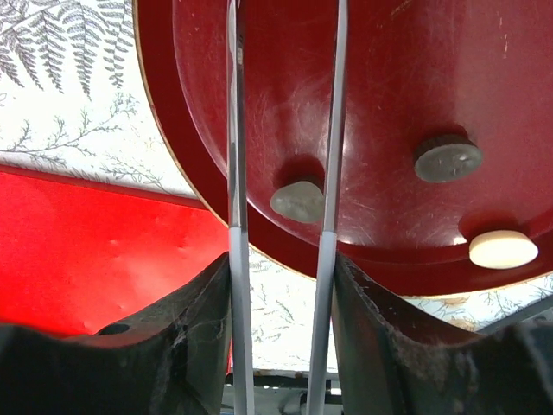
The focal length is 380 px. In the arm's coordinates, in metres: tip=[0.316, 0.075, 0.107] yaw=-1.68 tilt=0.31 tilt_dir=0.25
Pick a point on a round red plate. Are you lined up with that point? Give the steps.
Round red plate: at (460, 65)
Where the gripper would land: (301, 152)
Offset right in the picture ≈ 0.083 m
Offset up in the picture ≈ 0.053 m
Picture right, in the arm's axes = (cos(yaw), sin(yaw)) = (cos(-1.68), sin(-1.68)) = (-0.109, -0.994)
Picture up, in the arm's axes = (-sin(yaw), cos(yaw)) = (0.994, -0.109)
Move = offset right · picture right + offset up · picture up = 0.083 · (-0.109, -0.994) + 0.053 · (0.994, -0.109) = (0.044, -0.088) m
Goal = tip + move = (0.316, 0.075) + (0.044, -0.088) = (0.360, -0.013) m
Length of the move = √(0.044² + (-0.088)²) = 0.098 m
Lined up (within 0.02 m)? 0.098 ≥ 0.02, so no
